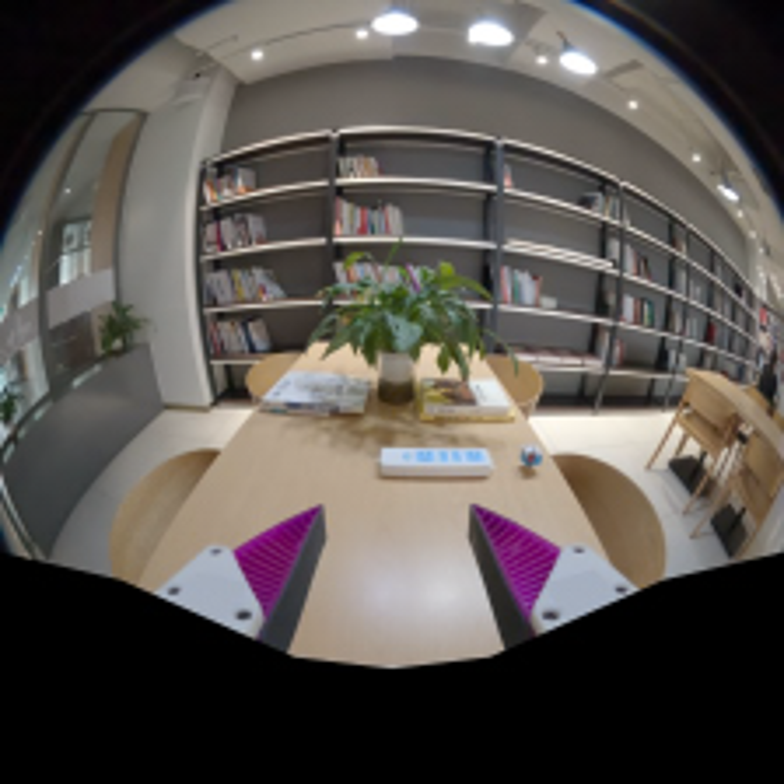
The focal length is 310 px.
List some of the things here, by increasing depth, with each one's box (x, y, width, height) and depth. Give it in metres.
white power strip: [382, 448, 112, 28], 0.513 m
book: [416, 378, 98, 42], 0.708 m
book: [259, 371, 112, 45], 0.733 m
wooden chair: [245, 354, 56, 48], 1.044 m
wooden chair: [486, 354, 56, 66], 1.093 m
black metal bookshelf: [196, 126, 564, 287], 1.944 m

